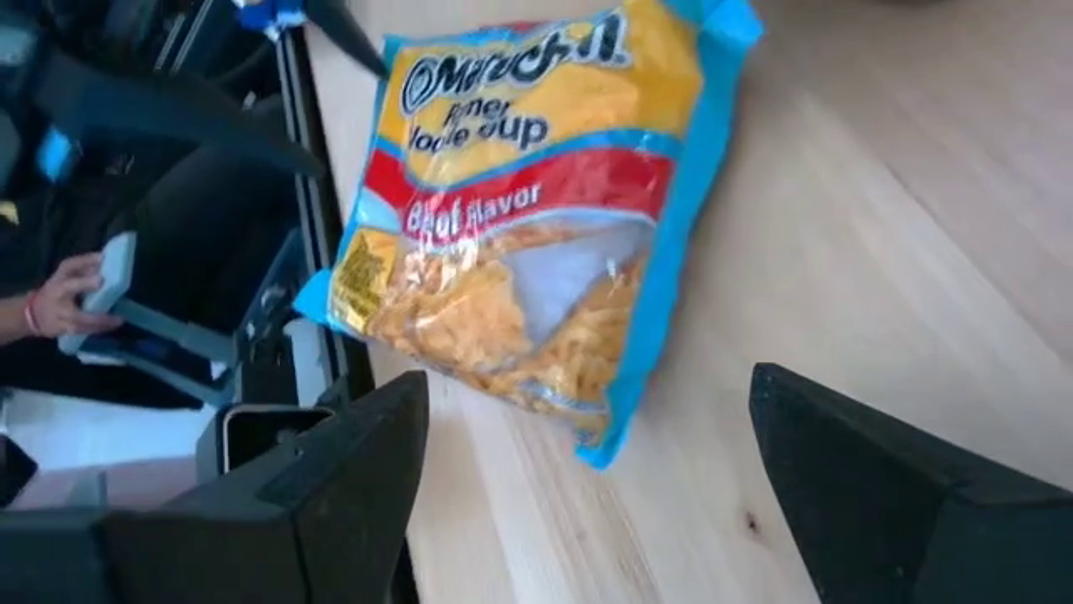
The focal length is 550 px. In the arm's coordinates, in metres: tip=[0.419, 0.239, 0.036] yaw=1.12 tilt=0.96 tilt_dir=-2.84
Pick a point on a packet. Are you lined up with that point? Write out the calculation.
Packet: pixel (537, 218)
Going straight down, the gripper lands at: (673, 406)
Offset right in the image ≈ -0.017 m
Offset up in the image ≈ 0.045 m
Image right, in the arm's axes = (cos(yaw), sin(yaw)) = (cos(1.12), sin(1.12)) = (0.436, 0.900)
Image up, in the arm's axes = (-sin(yaw), cos(yaw)) = (-0.900, 0.436)
Move = offset right × image right + offset up × image up = -0.017 × (0.436, 0.900) + 0.045 × (-0.900, 0.436) = (-0.048, 0.004) m
Target = tip + move = (0.419, 0.239) + (-0.048, 0.004) = (0.371, 0.243) m
Distance to move = √((-0.048)² + 0.004²) = 0.048 m
Lined up (within 0.02 m)? 0.048 ≥ 0.02, so no
